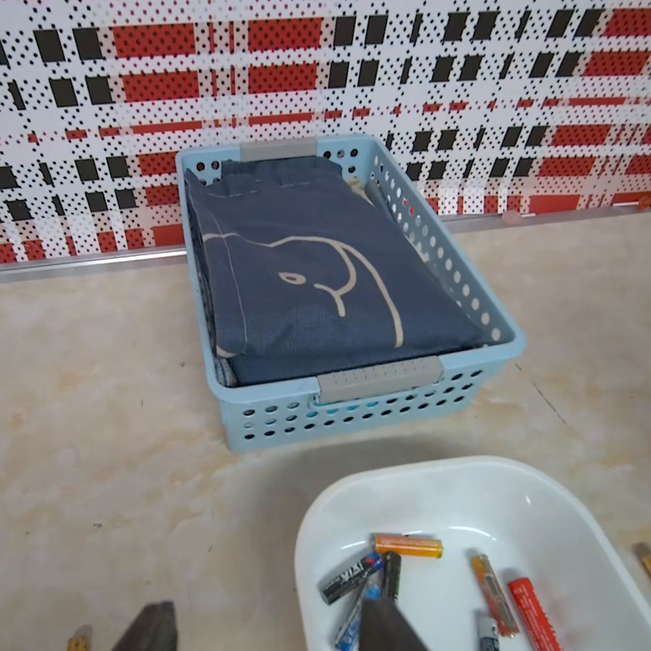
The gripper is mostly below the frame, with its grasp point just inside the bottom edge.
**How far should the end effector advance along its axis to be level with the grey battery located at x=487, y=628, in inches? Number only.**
4.1

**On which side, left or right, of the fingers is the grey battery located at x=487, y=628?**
right

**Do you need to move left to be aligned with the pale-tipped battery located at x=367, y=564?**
nope

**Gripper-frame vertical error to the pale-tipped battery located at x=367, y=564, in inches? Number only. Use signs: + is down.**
5.2

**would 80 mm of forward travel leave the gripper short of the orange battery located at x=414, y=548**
yep

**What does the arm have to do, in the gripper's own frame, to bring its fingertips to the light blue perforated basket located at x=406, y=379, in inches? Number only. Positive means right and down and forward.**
(3.4, 1.3, 6.9)

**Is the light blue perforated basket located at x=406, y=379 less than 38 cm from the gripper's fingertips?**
yep

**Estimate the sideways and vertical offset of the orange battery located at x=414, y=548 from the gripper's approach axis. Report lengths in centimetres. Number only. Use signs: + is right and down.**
(9.5, 12.6)

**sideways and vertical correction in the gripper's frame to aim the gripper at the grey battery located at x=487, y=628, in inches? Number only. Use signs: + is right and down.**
(5.2, 5.9)

